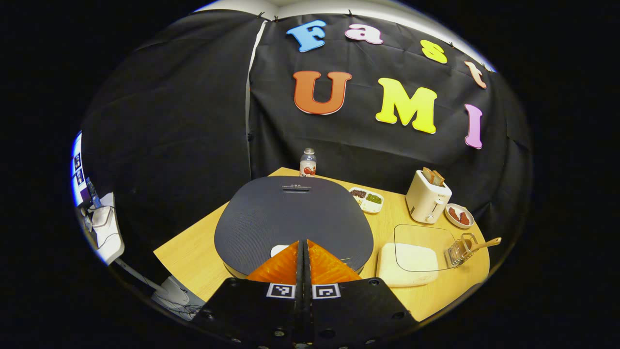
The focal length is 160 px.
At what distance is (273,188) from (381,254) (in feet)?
1.000

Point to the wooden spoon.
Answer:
(489,243)

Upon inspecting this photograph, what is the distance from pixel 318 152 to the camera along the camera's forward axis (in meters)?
0.804

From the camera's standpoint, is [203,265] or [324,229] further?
[203,265]

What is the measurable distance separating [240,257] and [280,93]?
85.2 cm

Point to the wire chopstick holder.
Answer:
(460, 250)

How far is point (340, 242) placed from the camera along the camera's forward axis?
151 millimetres

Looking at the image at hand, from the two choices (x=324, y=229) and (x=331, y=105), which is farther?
(x=331, y=105)

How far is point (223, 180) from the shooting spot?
85.7 cm

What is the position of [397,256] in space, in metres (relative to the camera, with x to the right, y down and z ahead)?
(0.198, 0.201, 0.256)

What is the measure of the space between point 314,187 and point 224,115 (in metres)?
0.785

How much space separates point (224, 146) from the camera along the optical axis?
0.793 meters

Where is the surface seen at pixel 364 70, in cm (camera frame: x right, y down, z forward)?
(28.7, -60.7, 57.1)

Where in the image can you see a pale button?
(278, 250)

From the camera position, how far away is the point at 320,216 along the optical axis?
18.6cm

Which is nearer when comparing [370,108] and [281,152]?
[370,108]

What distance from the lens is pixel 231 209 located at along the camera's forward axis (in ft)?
0.593

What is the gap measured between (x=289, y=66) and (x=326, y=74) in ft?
0.764

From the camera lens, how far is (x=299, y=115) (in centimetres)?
75.1

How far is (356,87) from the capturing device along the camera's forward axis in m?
0.622
